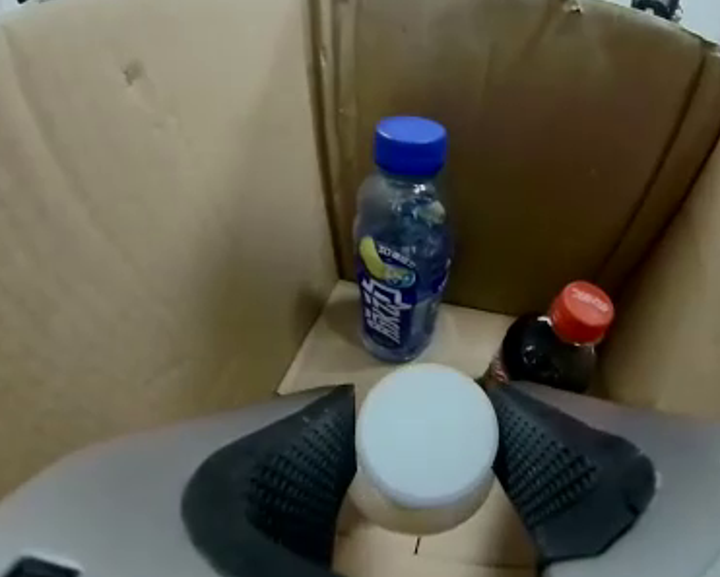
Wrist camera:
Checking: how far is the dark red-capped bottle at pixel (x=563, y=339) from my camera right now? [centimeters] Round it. I'd say 12 centimeters.
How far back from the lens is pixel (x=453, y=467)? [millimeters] Roughly 78 millimeters.
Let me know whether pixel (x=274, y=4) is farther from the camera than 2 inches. Yes.
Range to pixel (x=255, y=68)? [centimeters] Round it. Estimated at 13 centimeters.
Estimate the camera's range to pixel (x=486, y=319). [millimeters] It's about 282 millimeters away.
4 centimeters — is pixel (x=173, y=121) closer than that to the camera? No.
